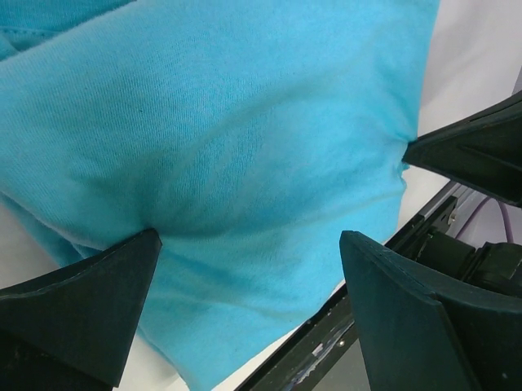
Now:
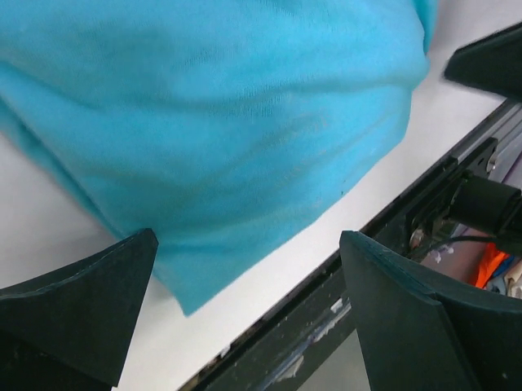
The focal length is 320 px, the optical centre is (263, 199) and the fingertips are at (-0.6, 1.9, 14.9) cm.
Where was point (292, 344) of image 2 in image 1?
[278, 388]
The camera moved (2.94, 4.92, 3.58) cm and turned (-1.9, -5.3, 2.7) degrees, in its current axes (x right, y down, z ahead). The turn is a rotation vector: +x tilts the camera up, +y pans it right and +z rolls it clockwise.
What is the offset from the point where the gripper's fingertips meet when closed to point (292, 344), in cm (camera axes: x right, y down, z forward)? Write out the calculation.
Same point in image 1: (278, 388)
Lens distortion: small
With the camera's turn undone = (278, 388) rotated by (1.9, 5.3, -2.7) degrees = (316, 374)
Disparity in y = 374 - 344 = 30 px
Pixels from centre = 374 - 199 = 175 px
Depth = (focal length * move down - pixels from centre * move ahead) / disparity = (320 * 4.92 - 175 * 3.58) / 30 = (1574.4 - 626.5) / 30 = 947.9 / 30 = 31.6 cm
Right of the camera = (x - centre x) * depth / focal length = (292 - 263) * 31.6 / 320 = 2.9 cm
Down from the camera = (y - centre y) * depth / focal length = (344 - 199) * 31.6 / 320 = 14.3 cm
Offset = (right, down, depth) - fingertips = (2.9, 14.3, 31.6) - (-0.6, 1.9, 14.9) = (3.5, 12.4, 16.7) cm
Between the fingers? no
